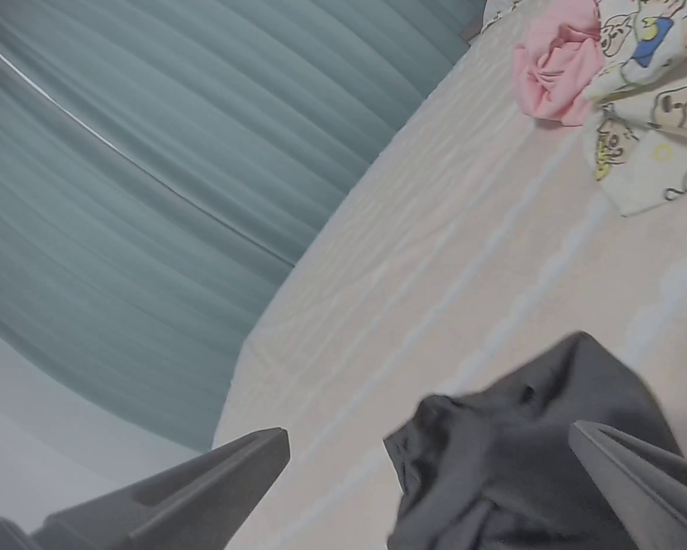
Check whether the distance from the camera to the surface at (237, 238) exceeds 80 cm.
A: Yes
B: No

A

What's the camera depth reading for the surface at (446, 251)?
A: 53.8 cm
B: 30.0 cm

B

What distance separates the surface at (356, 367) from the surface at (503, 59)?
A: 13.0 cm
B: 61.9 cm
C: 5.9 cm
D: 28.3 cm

B

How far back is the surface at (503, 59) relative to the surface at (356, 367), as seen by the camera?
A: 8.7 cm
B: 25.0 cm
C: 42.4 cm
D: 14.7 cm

D

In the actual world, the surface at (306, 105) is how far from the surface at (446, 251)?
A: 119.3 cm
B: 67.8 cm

A

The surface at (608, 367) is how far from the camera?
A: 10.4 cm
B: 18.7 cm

A

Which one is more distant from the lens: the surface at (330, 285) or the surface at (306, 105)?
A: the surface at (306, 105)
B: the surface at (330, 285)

A

